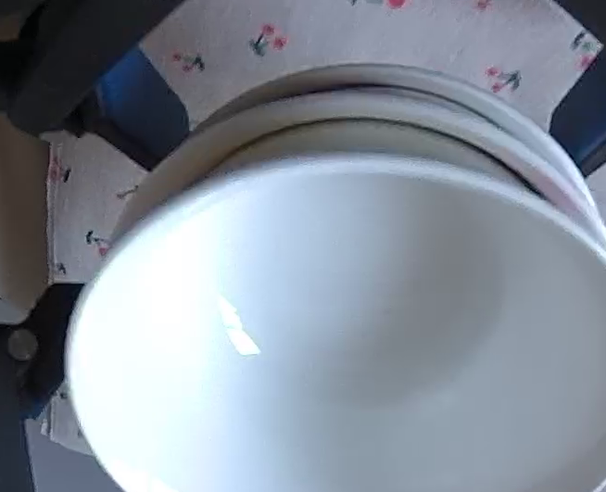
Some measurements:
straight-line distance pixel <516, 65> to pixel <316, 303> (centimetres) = 12.9
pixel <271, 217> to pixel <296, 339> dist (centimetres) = 3.3
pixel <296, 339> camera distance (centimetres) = 16.4
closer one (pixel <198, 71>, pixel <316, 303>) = pixel <316, 303>
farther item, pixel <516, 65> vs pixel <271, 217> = pixel <516, 65>
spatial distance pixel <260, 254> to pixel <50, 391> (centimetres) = 6.0
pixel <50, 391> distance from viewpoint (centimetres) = 15.4
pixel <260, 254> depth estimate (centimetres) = 15.3
